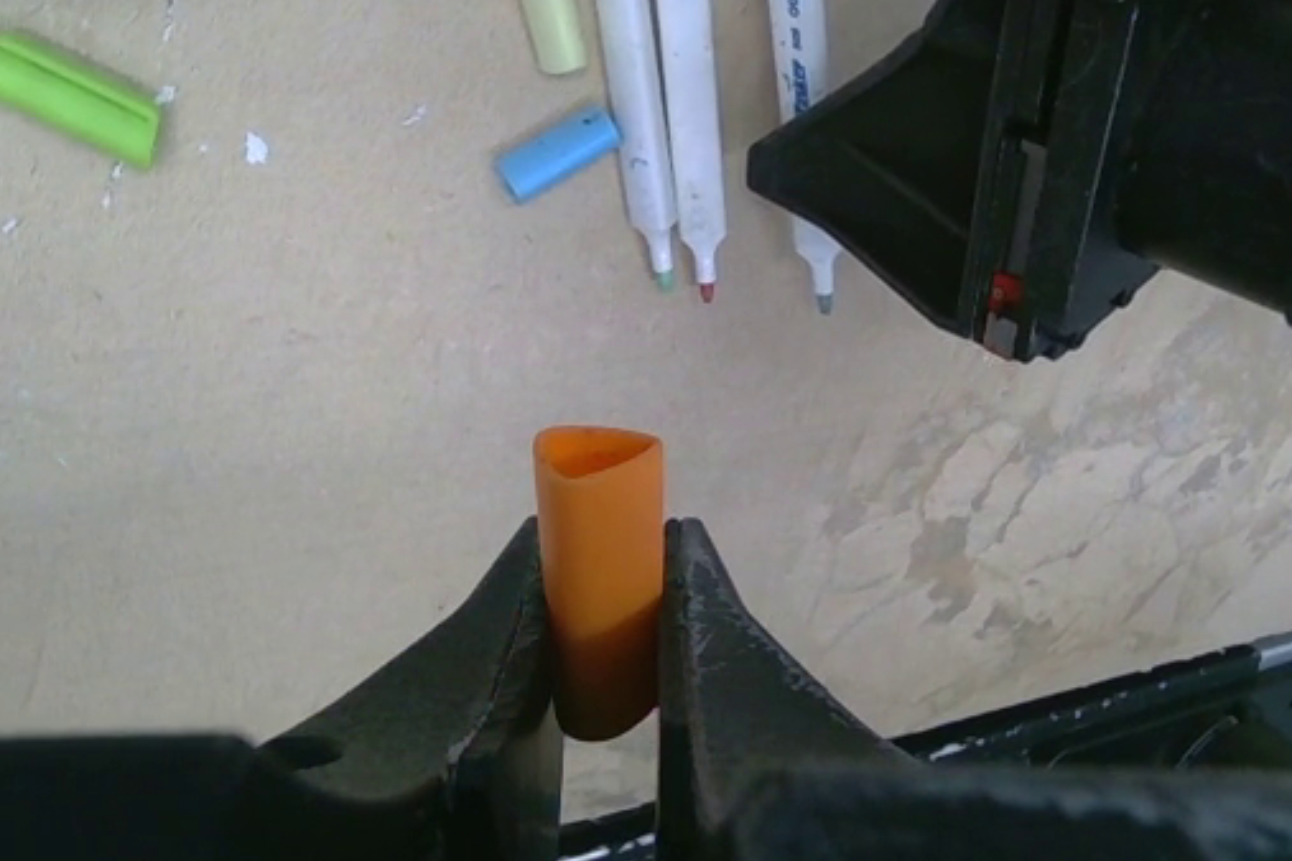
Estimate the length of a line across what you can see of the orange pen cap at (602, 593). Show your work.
Real size ≈ 3.0 cm
Edge pixels: (596, 427), (608, 740)
Size in pixels = √((608 − 596)² + (740 − 427)²) = 313 px
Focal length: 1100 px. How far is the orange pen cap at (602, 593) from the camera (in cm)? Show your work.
Depth = focal length × real size ÷ size in pixels = 1100 × 3.0 ÷ 313 = 10.5 cm
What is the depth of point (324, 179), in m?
0.258
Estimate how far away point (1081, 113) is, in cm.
18.4
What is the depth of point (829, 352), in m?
0.338
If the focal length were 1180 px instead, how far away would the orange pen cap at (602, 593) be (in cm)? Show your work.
Depth = focal length × real size ÷ size in pixels = 1180 × 3.0 ÷ 313 = 11.3 cm
